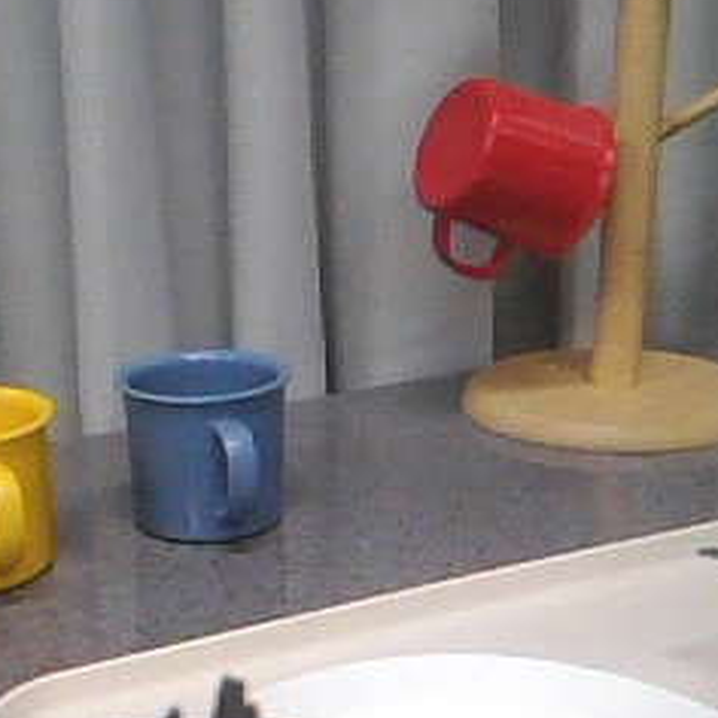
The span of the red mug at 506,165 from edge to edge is 0.094 m.
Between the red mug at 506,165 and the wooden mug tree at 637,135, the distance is 0.090 m.
